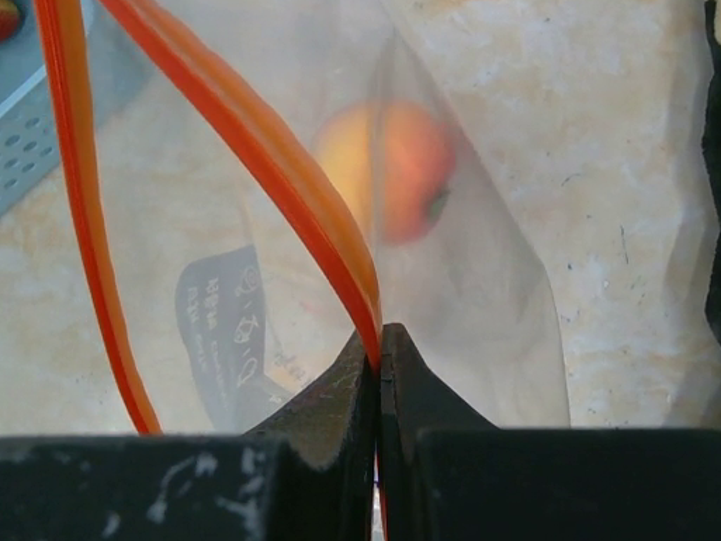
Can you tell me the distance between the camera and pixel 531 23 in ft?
1.167

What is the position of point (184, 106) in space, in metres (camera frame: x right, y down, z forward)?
(-0.116, -0.109, 0.369)

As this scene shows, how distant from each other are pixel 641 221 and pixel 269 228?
0.244 metres

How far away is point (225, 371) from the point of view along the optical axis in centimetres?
36.2

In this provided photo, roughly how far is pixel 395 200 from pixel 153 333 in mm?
179

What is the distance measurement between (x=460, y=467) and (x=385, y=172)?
0.337 m

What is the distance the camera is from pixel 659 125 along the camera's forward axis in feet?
1.143

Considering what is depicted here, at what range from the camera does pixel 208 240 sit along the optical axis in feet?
1.198

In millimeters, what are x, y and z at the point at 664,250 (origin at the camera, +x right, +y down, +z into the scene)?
(199, -13, 347)

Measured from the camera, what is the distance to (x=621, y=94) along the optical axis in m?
0.351

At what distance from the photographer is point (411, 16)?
1.185 ft

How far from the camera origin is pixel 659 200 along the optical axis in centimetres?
34.8

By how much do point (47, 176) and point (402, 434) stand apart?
37.7cm

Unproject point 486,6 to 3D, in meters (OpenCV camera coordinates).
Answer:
(0.085, -0.177, 0.358)

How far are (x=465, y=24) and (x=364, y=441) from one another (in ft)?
1.144

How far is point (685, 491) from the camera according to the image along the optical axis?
0.031 meters

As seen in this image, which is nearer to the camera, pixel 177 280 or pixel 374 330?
pixel 374 330

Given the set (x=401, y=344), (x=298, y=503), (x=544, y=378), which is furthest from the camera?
(x=544, y=378)

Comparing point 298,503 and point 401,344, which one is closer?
point 298,503

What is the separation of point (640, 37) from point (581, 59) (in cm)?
4.3

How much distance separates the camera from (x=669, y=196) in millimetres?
347

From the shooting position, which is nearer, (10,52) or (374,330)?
(374,330)

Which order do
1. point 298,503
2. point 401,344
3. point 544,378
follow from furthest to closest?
point 544,378, point 401,344, point 298,503
